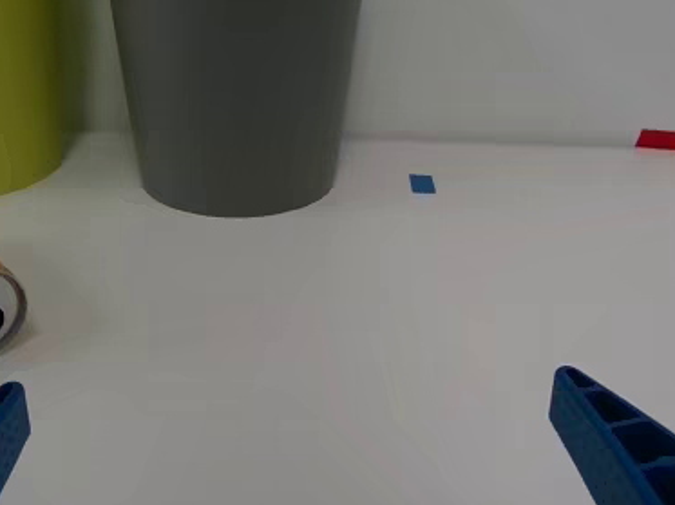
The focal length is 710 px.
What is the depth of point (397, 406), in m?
0.331
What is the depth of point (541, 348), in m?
0.376
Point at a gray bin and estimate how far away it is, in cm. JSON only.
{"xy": [237, 33], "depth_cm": 44.9}
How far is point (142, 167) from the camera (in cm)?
54.2
